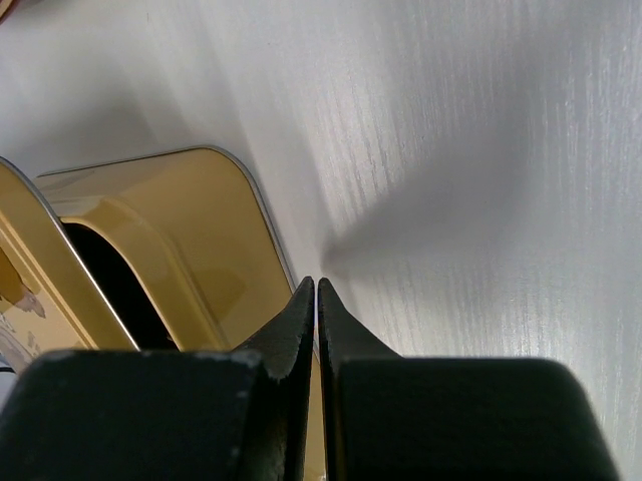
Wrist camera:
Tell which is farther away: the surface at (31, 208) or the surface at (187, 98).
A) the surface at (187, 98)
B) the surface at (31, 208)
A

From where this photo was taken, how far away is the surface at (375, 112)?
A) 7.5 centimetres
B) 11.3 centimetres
B

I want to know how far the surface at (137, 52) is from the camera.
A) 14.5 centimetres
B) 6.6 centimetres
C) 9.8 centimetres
A

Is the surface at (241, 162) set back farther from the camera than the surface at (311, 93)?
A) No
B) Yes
B

